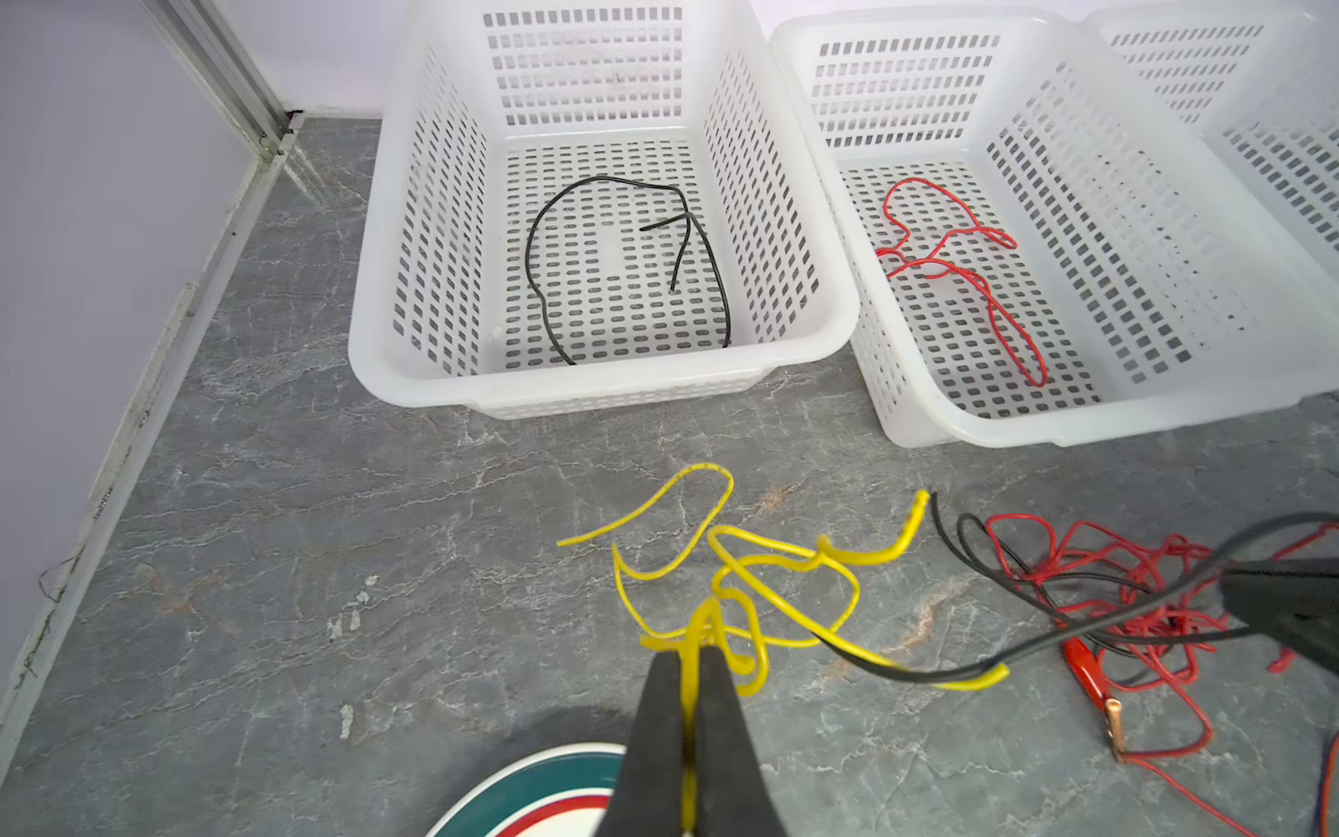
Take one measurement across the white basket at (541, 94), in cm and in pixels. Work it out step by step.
True size ≈ 26.4 cm
Opposite edges: (369, 209), (825, 209)
Size in the image = 825 - 369 = 456 px
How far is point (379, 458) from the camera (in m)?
0.32
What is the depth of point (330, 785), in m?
0.24
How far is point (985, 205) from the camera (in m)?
0.44
